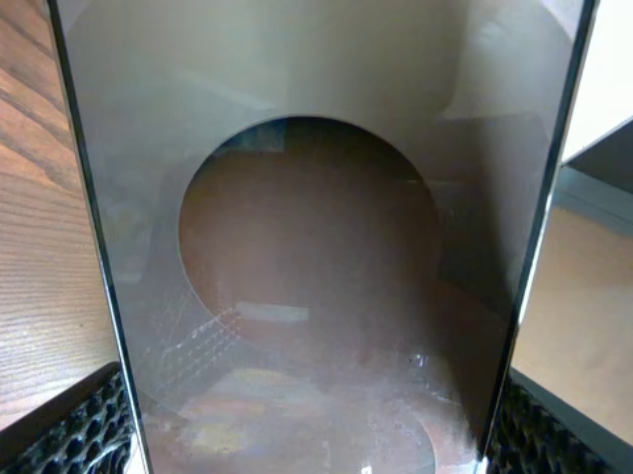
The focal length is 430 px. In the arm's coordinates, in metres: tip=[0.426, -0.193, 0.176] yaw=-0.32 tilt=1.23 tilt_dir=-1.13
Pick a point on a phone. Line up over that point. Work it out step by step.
Phone: at (310, 265)
Going straight down, the gripper lands at: (309, 388)
Error right in the picture ≈ 0.018 m
Error up in the picture ≈ 0.026 m
Picture right, in the arm's axes = (cos(yaw), sin(yaw)) = (cos(-0.32), sin(-0.32)) = (0.949, -0.315)
Picture up, in the arm's axes = (-sin(yaw), cos(yaw)) = (0.315, 0.949)
Move = error right × picture right + error up × picture up = 0.018 × (0.949, -0.315) + 0.026 × (0.315, 0.949) = (0.025, 0.019) m
New position = tip + move = (0.426, -0.193) + (0.025, 0.019) = (0.451, -0.174) m
Distance to move = √(0.025² + 0.019²) = 0.031 m
Lined up before the move (within 0.02 m)? 0.031 ≥ 0.02, so no
